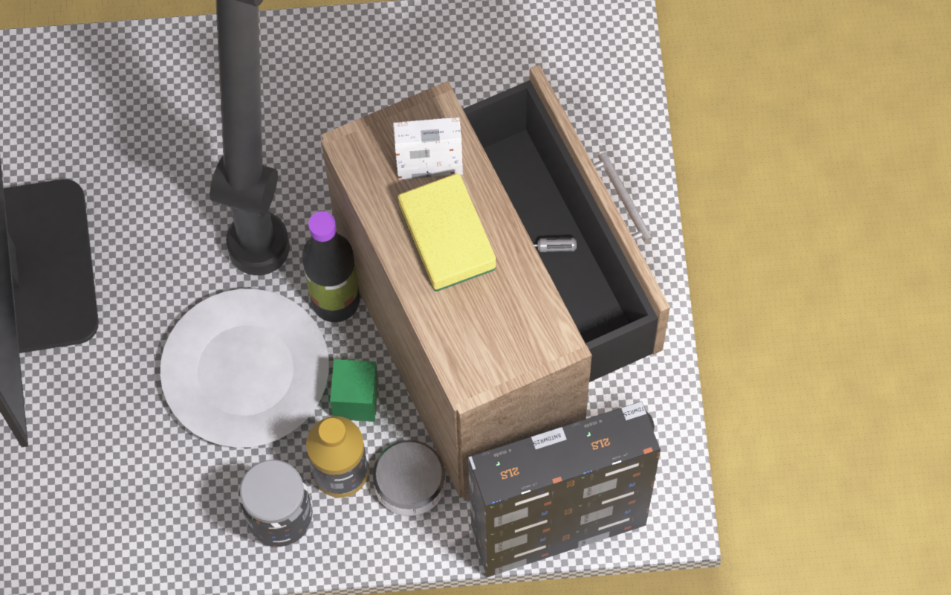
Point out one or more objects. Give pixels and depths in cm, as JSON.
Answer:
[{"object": "box", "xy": [428, 148], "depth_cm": 255.1}, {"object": "block", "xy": [354, 390], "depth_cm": 279.1}]

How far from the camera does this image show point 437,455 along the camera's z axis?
2.79m

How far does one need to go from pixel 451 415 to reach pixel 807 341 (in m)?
1.11

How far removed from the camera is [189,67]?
3025mm

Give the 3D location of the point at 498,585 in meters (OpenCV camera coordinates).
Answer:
(0.032, 0.413, 3.409)

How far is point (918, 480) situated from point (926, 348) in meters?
0.21

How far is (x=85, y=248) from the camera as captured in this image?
9.588 feet

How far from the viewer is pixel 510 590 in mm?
3406

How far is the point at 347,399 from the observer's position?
278.6 centimetres

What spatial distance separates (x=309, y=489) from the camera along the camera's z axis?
2.81 meters

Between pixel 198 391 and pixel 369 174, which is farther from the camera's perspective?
pixel 198 391

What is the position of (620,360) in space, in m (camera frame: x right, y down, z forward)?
(0.163, 0.070, 2.668)

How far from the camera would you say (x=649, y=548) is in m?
2.78

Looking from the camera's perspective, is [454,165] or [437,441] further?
[437,441]

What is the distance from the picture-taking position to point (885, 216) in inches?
142.38

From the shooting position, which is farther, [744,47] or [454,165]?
[744,47]

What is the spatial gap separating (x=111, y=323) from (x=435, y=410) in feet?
1.52

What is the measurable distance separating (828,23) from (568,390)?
1330mm
